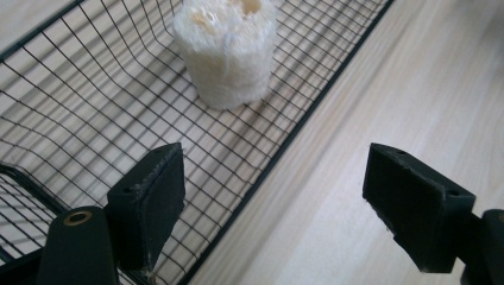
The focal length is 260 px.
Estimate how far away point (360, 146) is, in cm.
22.4
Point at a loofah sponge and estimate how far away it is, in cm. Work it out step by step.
Location: (225, 29)
Endpoints: (182, 54), (271, 54)
Size in pixels = 271 − 182 = 89 px
Physical size ≈ 5.3 cm
Depth = focal length × physical size ÷ size in pixels = 260 × 5.3 ÷ 89 = 15.5 cm
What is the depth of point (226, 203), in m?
0.197
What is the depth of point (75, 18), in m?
0.229
